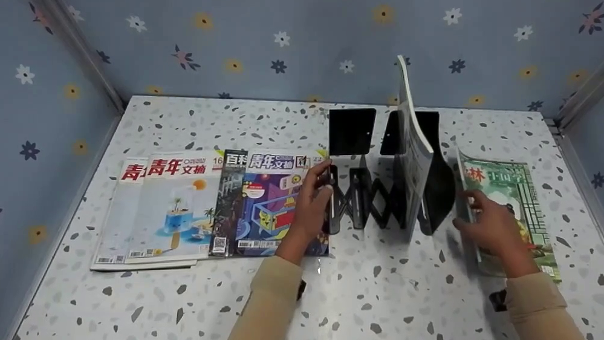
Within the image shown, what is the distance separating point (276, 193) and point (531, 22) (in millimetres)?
652

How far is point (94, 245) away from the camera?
25.48 inches

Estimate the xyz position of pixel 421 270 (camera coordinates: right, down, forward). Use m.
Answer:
(0.231, 0.195, 0.596)

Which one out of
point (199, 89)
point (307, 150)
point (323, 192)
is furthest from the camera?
point (199, 89)

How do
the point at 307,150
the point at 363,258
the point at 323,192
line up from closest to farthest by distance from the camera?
the point at 323,192, the point at 363,258, the point at 307,150

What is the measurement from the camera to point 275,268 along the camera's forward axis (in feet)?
1.598

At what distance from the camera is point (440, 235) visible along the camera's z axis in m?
0.636

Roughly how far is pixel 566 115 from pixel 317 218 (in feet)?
2.567

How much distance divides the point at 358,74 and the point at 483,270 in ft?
1.688

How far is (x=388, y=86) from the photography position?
80.1 centimetres

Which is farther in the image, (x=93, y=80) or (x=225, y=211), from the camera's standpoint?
(x=93, y=80)

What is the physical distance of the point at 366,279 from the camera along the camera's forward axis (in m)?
0.591

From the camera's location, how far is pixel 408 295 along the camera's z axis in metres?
0.571

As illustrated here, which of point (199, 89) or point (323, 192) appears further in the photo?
point (199, 89)

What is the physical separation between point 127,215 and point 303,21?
548 mm

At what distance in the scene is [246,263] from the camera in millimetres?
617

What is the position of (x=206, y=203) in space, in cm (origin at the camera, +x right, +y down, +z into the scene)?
(-19.9, 7.1, 68.5)

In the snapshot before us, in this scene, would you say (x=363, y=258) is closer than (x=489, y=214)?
No

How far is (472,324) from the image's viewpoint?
1.763 feet

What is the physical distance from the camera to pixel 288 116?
0.833 m

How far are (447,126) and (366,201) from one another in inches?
12.68

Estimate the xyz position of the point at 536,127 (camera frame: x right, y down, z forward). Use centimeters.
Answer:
(61.8, -11.3, 79.7)

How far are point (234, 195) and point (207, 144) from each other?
16.8 centimetres
